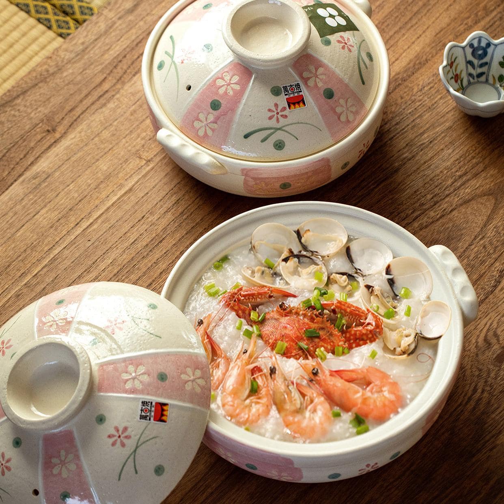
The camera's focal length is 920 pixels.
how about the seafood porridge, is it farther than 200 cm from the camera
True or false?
False.
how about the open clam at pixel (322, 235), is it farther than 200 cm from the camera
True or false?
False.
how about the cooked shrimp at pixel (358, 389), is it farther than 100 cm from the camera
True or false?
False.
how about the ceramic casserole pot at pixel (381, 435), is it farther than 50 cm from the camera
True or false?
True.
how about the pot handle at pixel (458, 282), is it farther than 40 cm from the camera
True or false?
True.
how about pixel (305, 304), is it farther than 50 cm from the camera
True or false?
True.
